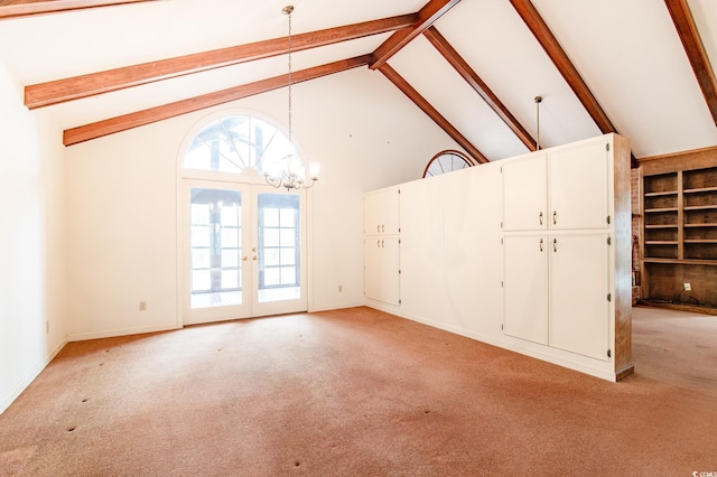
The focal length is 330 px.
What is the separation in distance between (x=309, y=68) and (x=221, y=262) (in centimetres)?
321

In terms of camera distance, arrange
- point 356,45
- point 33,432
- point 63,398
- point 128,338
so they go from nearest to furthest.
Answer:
1. point 33,432
2. point 63,398
3. point 128,338
4. point 356,45

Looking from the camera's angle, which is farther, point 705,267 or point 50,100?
point 705,267

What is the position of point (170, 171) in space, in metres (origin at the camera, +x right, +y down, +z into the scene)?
(-2.57, -0.91, 4.50)

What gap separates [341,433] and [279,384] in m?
0.92

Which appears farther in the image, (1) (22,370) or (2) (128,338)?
(2) (128,338)

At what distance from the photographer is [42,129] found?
3203 mm

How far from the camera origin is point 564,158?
3125 mm

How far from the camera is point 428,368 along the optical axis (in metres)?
3.10

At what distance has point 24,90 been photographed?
272 cm

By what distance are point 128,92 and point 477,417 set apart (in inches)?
174

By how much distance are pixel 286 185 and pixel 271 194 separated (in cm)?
182

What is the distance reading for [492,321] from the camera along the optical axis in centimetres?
386

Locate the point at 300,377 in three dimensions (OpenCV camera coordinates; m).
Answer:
(-0.51, 1.24, 2.92)

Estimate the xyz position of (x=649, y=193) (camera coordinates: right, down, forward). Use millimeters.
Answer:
(5361, -837, 6055)

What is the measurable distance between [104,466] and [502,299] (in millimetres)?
3629

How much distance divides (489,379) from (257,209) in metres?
3.92

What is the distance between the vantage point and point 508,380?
2.86 meters

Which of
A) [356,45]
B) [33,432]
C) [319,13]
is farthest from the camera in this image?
[356,45]

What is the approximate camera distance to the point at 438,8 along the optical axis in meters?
4.06

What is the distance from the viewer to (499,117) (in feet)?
19.1

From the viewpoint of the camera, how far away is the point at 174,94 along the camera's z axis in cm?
400

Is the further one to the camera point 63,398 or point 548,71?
point 548,71
